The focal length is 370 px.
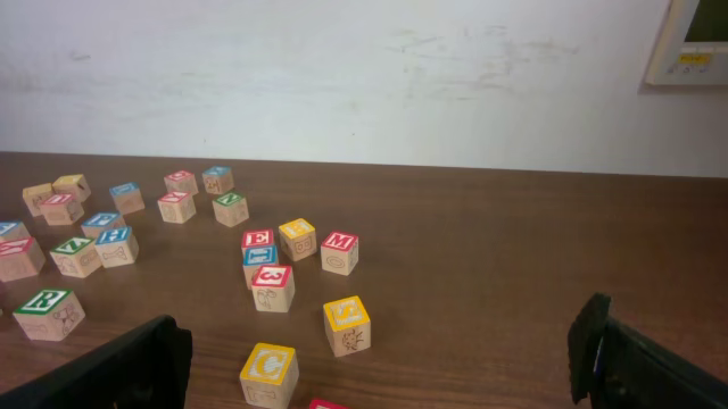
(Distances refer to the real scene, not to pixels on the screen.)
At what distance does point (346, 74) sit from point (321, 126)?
94 millimetres

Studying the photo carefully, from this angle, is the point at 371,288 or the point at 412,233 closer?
the point at 371,288

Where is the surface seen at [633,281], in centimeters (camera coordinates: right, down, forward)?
(27.4, 7.8, 36.8)

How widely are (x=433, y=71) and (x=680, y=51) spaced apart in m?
0.327

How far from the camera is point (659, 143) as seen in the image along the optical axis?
0.565 m

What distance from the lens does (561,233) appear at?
1.459ft

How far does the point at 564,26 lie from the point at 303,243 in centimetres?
45.7

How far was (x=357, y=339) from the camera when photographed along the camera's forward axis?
0.943ft

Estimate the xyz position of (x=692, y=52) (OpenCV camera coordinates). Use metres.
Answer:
(0.446, -0.203, 0.492)

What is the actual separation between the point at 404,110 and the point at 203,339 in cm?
42.7

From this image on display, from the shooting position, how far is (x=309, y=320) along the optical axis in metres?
0.325

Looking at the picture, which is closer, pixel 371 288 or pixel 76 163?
pixel 371 288

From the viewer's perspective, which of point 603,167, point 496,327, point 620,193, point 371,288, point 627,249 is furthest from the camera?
point 603,167

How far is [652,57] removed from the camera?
1.662 ft

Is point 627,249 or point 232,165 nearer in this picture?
point 627,249

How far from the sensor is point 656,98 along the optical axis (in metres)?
0.533

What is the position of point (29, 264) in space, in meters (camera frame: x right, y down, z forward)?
(-0.341, 0.062, 0.376)

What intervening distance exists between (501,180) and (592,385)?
1.717ft

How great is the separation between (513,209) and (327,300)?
0.955 ft

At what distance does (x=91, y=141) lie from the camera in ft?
2.190

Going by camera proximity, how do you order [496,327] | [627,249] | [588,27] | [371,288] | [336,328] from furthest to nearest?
[588,27] → [627,249] → [371,288] → [496,327] → [336,328]

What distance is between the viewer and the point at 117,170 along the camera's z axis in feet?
2.017

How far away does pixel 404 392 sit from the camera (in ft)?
0.869
